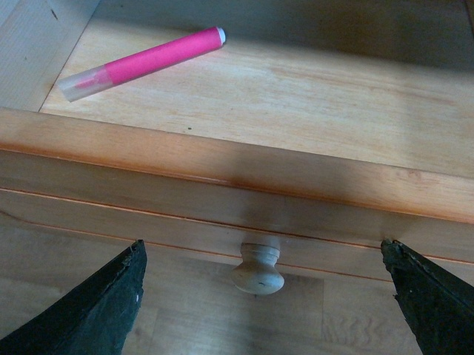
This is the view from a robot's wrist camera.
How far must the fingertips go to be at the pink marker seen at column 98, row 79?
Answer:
About 6.7 in straight-line.
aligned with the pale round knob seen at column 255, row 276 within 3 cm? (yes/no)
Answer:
Yes.
